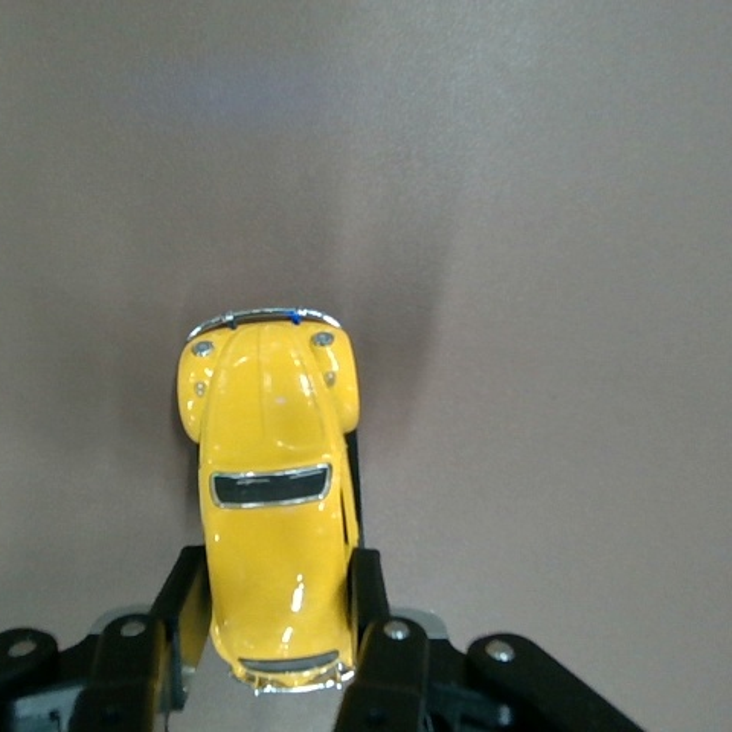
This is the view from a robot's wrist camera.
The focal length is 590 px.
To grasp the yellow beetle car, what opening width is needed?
approx. 37 mm
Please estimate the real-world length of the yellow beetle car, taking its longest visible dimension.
approx. 95 mm
